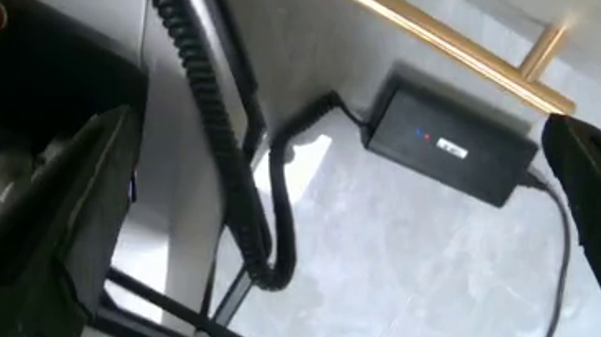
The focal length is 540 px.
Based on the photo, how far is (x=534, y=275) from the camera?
78.3 cm

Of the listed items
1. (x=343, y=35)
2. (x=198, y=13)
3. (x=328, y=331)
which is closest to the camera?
(x=198, y=13)

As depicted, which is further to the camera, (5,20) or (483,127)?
(483,127)

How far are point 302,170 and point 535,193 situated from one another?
0.319 m

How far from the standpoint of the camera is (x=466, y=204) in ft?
2.426

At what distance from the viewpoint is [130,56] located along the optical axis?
0.428 m

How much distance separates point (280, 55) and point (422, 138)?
20.5 centimetres

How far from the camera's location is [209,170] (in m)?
0.478

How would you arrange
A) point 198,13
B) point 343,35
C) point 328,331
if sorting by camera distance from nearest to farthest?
point 198,13 → point 343,35 → point 328,331

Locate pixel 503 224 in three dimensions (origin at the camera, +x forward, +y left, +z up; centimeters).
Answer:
(75.0, -28.1, -7.7)

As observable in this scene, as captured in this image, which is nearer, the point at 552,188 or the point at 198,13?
the point at 198,13

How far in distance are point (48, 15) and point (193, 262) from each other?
24.7cm

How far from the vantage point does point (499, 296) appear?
31.55 inches

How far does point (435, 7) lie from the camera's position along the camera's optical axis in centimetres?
61.2

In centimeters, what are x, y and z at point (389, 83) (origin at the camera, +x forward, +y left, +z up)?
(66.0, -11.0, 10.7)

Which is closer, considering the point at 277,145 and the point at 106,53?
the point at 106,53

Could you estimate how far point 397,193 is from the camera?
0.734 metres

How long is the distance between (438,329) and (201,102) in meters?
0.572

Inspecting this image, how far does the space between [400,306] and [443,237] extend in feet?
0.431

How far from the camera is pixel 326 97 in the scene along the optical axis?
26.60 inches

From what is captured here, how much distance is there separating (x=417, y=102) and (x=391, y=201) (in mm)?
153

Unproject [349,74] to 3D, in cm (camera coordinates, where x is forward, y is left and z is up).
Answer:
(65.9, -6.1, 11.7)

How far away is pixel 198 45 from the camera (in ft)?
1.353
